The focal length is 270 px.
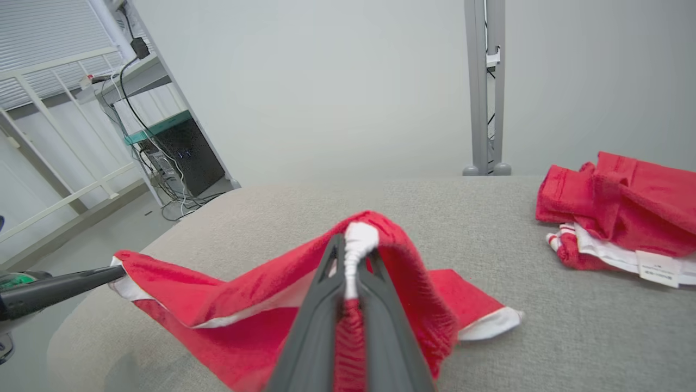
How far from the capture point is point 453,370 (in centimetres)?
19.0

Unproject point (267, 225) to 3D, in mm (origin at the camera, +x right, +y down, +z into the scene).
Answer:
(-136, 54, 461)

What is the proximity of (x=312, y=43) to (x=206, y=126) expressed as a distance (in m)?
0.539

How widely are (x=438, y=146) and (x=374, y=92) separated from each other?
209 millimetres

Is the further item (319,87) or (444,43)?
(319,87)

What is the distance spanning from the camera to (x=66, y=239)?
1577 mm

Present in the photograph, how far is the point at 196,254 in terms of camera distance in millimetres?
452

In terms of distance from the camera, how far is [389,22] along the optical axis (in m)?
0.564

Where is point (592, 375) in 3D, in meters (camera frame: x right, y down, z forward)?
(0.160, 0.117, 0.163)

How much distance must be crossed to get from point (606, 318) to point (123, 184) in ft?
7.782

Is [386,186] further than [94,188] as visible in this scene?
No

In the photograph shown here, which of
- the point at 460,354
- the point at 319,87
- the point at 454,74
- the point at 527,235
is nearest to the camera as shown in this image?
the point at 460,354

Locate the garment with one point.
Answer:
[234, 304]

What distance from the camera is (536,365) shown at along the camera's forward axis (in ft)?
0.581

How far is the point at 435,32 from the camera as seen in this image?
21.26 inches

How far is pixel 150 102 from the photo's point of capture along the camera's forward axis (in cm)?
169.9

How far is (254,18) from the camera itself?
0.673 meters

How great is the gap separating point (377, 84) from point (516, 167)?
0.387 metres
